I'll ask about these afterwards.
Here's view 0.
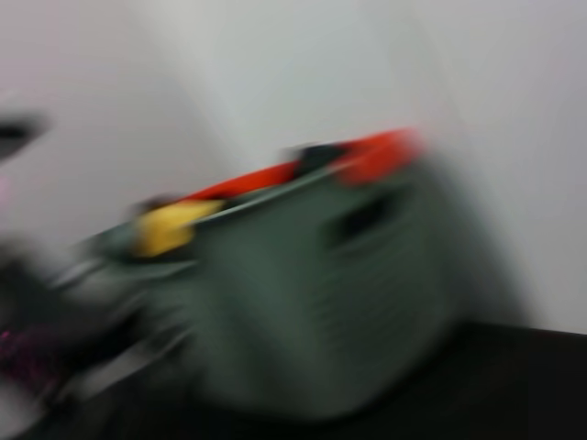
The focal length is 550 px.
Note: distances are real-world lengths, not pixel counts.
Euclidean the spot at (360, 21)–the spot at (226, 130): 26.9 cm
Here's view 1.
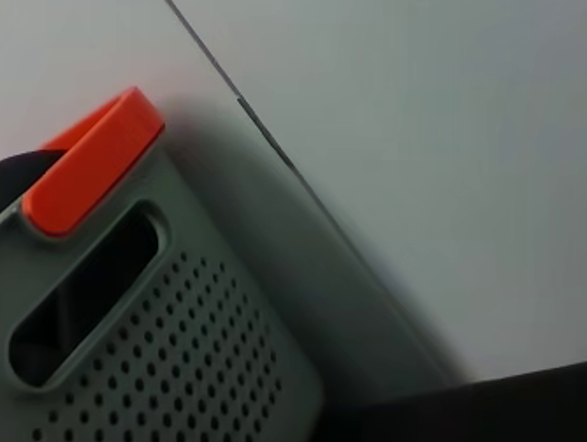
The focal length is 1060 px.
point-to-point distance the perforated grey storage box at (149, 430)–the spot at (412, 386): 17.5 cm
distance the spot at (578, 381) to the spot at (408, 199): 12.0 cm
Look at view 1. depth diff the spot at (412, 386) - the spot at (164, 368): 9.5 cm
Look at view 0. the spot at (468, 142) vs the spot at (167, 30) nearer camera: The spot at (468, 142)
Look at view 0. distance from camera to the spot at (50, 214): 66.9 cm
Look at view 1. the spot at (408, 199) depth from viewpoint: 53.2 cm
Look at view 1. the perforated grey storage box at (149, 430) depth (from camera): 50.8 cm
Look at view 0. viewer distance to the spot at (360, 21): 53.2 cm
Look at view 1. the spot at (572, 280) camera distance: 51.8 cm
